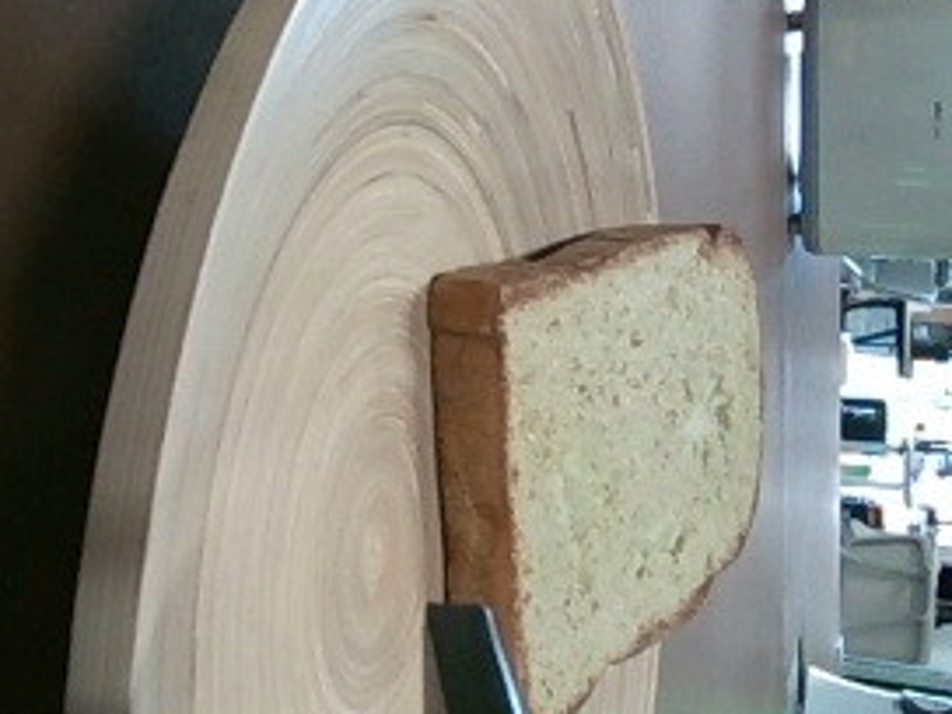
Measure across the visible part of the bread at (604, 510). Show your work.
Physical span ≈ 10.9 cm
Opposite edges: (588, 234), (614, 664)
Span in pixels = sqrt((614 - 588)^2 + (664 - 234)^2) = 431 px
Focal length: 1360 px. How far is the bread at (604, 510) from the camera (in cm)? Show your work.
Depth = focal length * physical span / span in pixels = 1360 * 10.9 / 431 = 34.4 cm
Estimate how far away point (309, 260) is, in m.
0.24
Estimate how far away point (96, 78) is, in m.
0.21
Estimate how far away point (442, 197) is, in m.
0.30
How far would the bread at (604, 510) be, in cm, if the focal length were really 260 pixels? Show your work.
Depth = focal length * physical span / span in pixels = 260 * 10.9 / 431 = 6.6 cm
